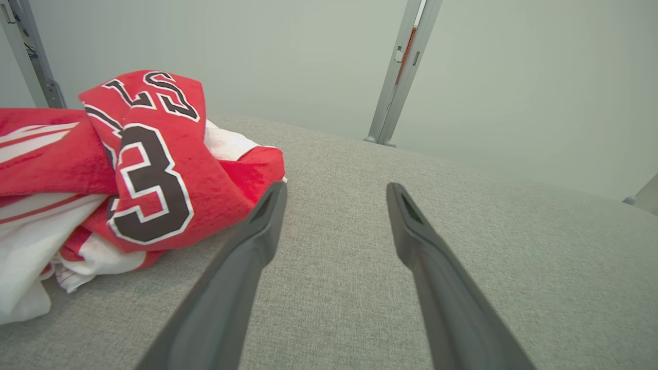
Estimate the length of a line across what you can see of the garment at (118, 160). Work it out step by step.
Real size ~ 13.8 cm
Edge pixels: (98, 86), (148, 265)
Apparent size = sqrt((148 - 98)**2 + (265 - 86)**2) = 186 px
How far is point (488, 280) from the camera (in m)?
0.239
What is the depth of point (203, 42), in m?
0.662
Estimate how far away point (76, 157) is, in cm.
14.6
